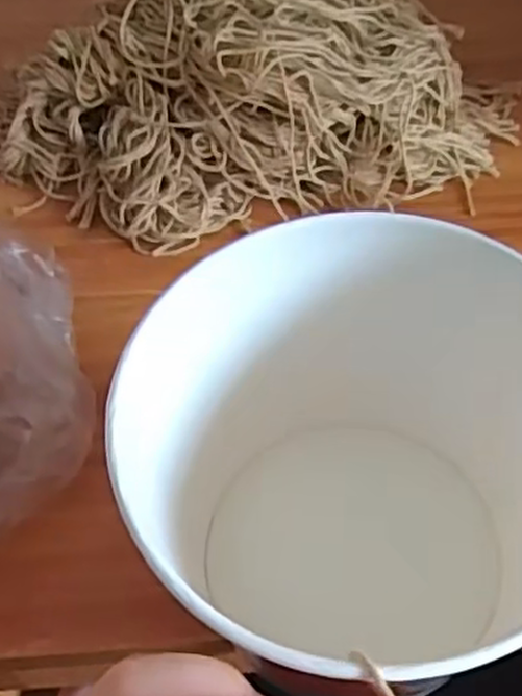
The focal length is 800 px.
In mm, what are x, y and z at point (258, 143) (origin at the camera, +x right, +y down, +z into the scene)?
(-1, -117, 459)

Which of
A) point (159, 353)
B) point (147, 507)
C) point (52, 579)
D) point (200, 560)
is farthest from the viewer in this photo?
point (52, 579)

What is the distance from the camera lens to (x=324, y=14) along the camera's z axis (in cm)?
44.9

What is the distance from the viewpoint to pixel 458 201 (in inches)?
18.87

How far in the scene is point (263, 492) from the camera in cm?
35.2

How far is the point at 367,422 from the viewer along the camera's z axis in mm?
343

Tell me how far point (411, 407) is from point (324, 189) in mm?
188

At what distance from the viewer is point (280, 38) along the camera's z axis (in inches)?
17.06

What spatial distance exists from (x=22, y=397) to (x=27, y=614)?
0.343 ft

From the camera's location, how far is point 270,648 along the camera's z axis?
209 mm

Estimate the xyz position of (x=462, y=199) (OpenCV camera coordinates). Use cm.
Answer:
(12.2, -9.0, 48.1)

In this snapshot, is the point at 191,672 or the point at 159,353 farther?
the point at 159,353

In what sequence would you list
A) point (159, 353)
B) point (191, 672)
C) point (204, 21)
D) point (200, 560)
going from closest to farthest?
point (191, 672), point (159, 353), point (200, 560), point (204, 21)

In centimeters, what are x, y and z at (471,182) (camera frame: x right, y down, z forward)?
(12.9, -10.1, 48.9)

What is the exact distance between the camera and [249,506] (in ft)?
1.16

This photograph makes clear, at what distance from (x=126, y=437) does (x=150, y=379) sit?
24mm

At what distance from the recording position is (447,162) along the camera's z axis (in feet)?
1.60

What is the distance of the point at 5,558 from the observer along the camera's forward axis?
376mm

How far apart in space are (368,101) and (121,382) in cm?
26.6

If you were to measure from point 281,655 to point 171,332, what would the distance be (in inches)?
4.52

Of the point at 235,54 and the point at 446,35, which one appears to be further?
the point at 446,35

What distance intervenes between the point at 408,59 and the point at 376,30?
25 mm

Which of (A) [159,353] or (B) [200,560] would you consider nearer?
(A) [159,353]
